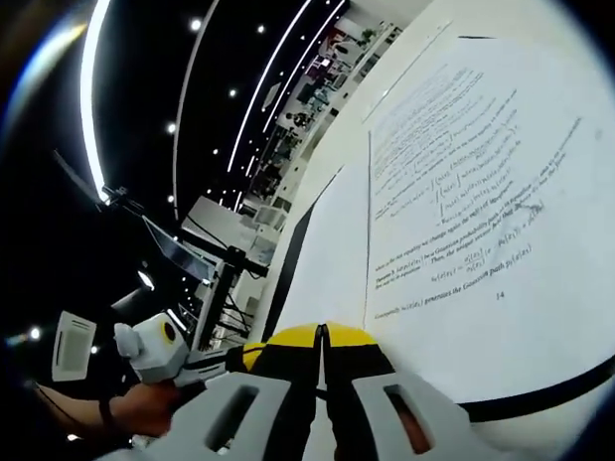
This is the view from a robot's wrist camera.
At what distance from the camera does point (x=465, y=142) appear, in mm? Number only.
83
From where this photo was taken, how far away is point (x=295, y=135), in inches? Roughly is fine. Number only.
202
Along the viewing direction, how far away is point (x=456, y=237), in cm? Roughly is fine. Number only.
7
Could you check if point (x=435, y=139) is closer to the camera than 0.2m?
Yes
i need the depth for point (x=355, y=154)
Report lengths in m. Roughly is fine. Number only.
0.28
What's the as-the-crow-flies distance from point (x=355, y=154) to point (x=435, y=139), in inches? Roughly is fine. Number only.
7
